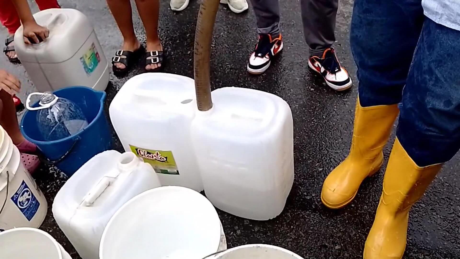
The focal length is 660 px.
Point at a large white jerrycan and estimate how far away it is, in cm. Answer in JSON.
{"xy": [246, 152], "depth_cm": 184.8}
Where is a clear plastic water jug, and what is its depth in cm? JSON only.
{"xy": [57, 116], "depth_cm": 215.5}
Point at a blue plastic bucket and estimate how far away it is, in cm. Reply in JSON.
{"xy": [78, 141], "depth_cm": 211.7}
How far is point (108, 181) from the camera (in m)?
1.856
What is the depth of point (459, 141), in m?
1.642
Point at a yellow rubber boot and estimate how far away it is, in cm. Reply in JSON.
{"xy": [359, 154], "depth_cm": 203.9}
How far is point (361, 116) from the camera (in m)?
1.925
